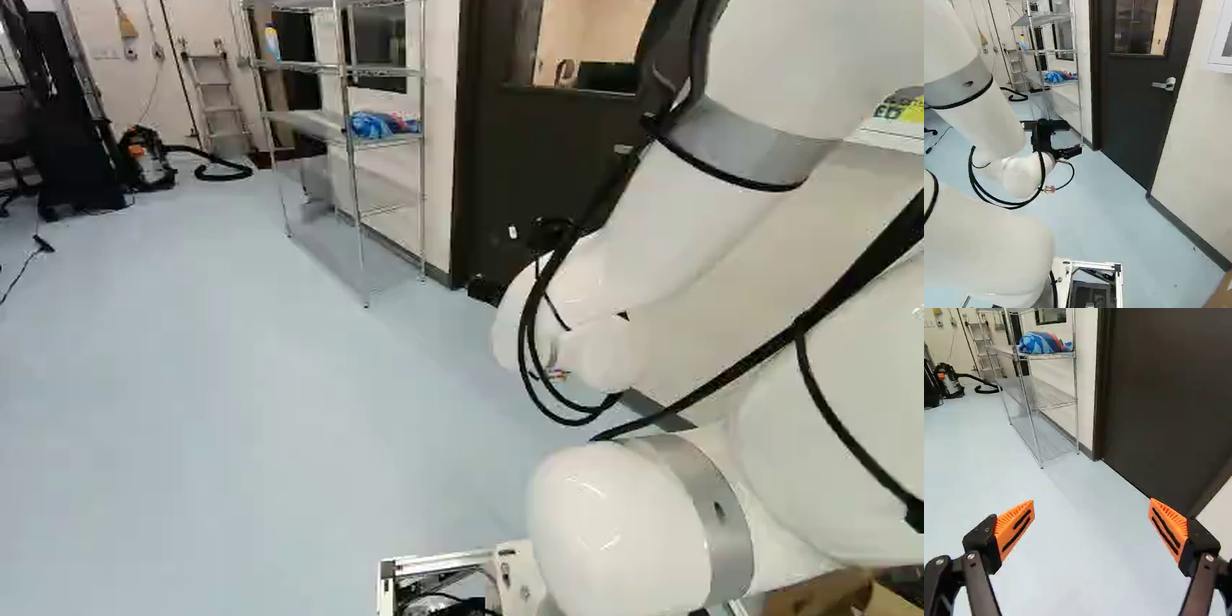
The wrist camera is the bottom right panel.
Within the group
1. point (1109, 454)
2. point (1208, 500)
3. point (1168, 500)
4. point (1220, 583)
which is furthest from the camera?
point (1109, 454)

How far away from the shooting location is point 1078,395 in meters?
1.253

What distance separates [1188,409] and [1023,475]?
1184 mm

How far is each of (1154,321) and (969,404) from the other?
10.424 feet

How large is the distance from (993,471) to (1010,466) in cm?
13.4

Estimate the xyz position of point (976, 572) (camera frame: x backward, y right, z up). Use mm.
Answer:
(-95, -63, -69)

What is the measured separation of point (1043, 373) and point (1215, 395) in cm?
153.1

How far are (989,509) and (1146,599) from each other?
1015 millimetres

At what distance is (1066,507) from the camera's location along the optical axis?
3.305 feet

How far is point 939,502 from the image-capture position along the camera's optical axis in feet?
3.586

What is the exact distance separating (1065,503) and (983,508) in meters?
0.540

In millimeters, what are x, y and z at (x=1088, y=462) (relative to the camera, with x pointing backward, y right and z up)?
(-1372, 96, -11)

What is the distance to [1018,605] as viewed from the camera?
2.047ft

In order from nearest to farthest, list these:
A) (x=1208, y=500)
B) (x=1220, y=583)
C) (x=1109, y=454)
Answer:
1. (x=1220, y=583)
2. (x=1208, y=500)
3. (x=1109, y=454)

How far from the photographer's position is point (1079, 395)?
4.085ft

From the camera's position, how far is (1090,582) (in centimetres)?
67.4

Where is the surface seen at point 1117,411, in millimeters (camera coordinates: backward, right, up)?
(-1051, 272, 345)

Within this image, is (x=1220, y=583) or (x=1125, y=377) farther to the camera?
(x=1125, y=377)

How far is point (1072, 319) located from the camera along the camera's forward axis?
2.969 feet

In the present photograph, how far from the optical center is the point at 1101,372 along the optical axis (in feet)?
3.188

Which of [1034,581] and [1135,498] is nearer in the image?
[1034,581]

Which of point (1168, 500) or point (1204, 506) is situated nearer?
point (1204, 506)

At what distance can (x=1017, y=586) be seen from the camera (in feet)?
2.231
